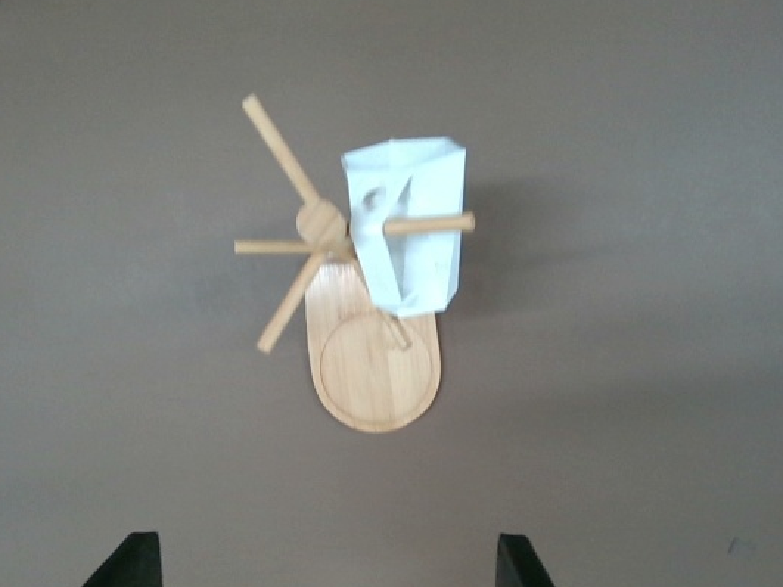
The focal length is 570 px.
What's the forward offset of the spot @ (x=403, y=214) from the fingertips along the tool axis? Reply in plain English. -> Ignoring sideways offset, the spot @ (x=403, y=214) is ahead of the fingertips along the tool axis by 18.7 cm.
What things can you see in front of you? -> A wooden rack with pegs, a folded white paper object, and two dark gripper fingertips.
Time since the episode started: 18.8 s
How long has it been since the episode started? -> 18.8 seconds
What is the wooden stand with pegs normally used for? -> It is normally used for hanging things such as mugs on its pegs.
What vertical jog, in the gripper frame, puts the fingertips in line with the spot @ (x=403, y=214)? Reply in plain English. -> The vertical component of the spot @ (x=403, y=214)'s offset from the gripper axis, in the wrist image, is 12.8 cm up.
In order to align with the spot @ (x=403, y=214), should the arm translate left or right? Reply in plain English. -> To bring the tool in line with the spot @ (x=403, y=214), nudge it right.
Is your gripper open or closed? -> Your gripper is open, with its two fingers spread apart.
